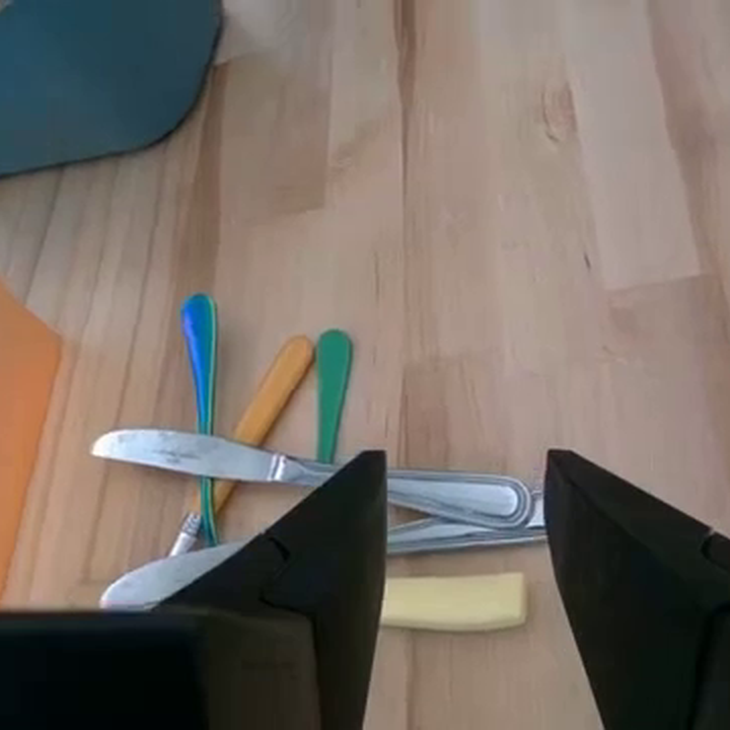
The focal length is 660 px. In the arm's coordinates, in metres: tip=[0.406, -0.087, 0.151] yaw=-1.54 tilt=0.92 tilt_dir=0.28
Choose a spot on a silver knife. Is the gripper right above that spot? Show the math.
Silver knife: pixel (487, 499)
Going straight down, the gripper lands at: (571, 630)
Gap right in the picture: about -0.026 m
Gap up in the picture: about 0.049 m
Picture right, in the arm's axes = (cos(yaw), sin(yaw)) = (cos(-1.54), sin(-1.54)) = (0.031, -1.000)
Picture up, in the arm's axes = (-sin(yaw), cos(yaw)) = (1.000, 0.031)
Move = gap right * picture right + gap up * picture up = -0.026 * (0.031, -1.000) + 0.049 * (1.000, 0.031) = (0.048, 0.028) m
New position = tip + move = (0.406, -0.087) + (0.048, 0.028) = (0.454, -0.059) m
Distance to move = sqrt(0.048^2 + 0.028^2) = 0.056 m
Lined up (within 0.02 m)? 0.056 >= 0.02, so no
